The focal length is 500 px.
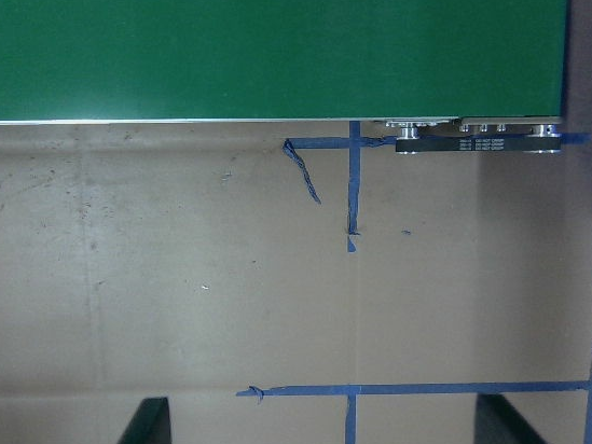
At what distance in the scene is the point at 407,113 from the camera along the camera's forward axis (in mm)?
385

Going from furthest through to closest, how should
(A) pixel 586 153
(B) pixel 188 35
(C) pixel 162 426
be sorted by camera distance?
(A) pixel 586 153 → (B) pixel 188 35 → (C) pixel 162 426

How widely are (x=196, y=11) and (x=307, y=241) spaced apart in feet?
0.716

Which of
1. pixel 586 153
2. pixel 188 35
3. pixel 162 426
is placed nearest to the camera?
pixel 162 426

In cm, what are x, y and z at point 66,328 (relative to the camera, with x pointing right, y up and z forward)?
(-22.1, -10.2, 47.5)

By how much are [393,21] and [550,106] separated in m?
0.137

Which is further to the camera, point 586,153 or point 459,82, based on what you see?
point 586,153

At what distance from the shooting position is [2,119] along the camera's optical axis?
1.242ft

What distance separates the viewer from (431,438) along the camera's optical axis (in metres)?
0.500

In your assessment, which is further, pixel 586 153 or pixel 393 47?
pixel 586 153

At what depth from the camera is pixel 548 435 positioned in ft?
1.652

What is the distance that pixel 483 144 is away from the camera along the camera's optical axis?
0.400m

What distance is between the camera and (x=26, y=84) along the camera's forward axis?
14.80 inches

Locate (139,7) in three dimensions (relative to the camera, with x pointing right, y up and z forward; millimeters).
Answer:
(-117, 160, 372)

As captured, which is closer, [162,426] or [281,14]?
[162,426]

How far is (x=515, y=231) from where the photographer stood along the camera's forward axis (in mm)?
474

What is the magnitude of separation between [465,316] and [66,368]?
38.9cm

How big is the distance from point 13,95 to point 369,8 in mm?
277

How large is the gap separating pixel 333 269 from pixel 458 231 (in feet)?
0.400

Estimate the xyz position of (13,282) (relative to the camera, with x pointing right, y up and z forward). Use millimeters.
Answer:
(-268, -58, 468)

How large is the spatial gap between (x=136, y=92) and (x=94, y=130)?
0.096 meters

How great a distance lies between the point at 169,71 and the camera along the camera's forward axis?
1.240 feet

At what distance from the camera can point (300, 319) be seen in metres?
0.480
